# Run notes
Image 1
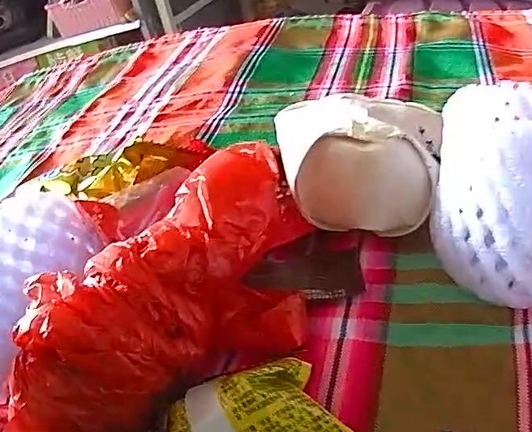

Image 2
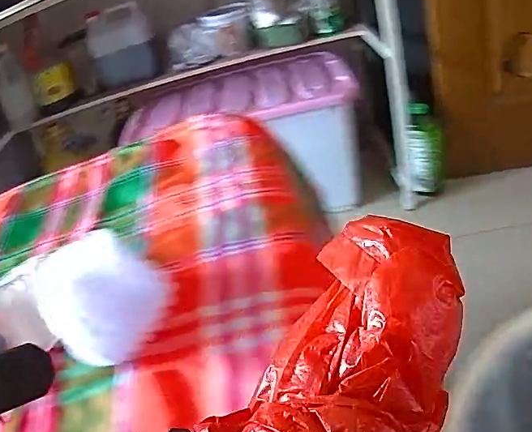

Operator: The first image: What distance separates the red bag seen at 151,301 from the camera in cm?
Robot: approx. 13.0 centimetres
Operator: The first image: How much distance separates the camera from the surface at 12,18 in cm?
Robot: approx. 119.3 centimetres
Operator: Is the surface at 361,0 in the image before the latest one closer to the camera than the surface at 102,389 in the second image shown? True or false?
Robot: false
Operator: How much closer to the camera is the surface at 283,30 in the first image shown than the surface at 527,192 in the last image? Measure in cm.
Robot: 75.5 centimetres
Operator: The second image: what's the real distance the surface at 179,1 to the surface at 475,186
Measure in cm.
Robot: approx. 93.5 centimetres
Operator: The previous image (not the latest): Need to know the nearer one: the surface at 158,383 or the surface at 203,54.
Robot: the surface at 158,383
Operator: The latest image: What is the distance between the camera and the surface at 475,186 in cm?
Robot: approx. 121.0 centimetres
